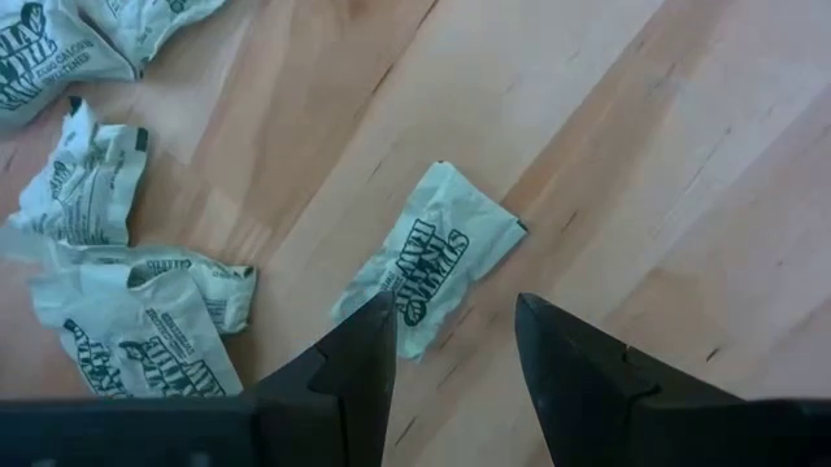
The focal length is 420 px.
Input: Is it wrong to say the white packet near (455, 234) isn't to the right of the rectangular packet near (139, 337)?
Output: Yes
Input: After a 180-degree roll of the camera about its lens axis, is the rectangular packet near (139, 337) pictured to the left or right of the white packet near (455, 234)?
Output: Right
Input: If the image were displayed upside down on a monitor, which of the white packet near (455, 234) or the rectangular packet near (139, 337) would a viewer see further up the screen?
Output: The rectangular packet
